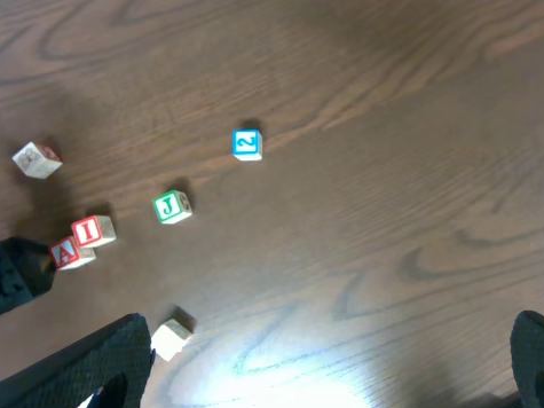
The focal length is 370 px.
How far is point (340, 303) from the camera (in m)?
0.446
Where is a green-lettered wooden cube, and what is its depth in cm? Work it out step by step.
Pixel: (172, 205)
Edge pixels: (157, 214), (186, 200)
Span in the image = √((186 − 157)² + (214 − 200)²) = 32 px
Physical span ≈ 3.5 cm
Distance = focal length × physical span ÷ span in the image = 370 × 3.5 ÷ 32 = 40.5 cm
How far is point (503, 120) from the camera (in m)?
0.461
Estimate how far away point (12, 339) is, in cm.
44.8
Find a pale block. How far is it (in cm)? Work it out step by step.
Pixel: (70, 256)
Edge pixels: (64, 238), (78, 266)
Span in the image = √((78 − 64)² + (266 − 238)²) = 31 px
Physical span ≈ 3.6 cm
Distance = focal length × physical span ÷ span in the image = 370 × 3.6 ÷ 31 = 43.0 cm
